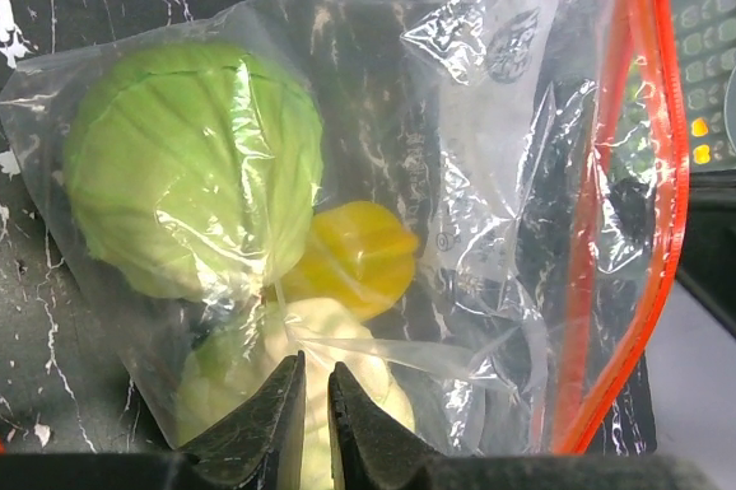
(1) Could you estimate how far the bag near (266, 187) is from the fingertips of the gripper in metres? Round it.
Solution: 0.07 metres
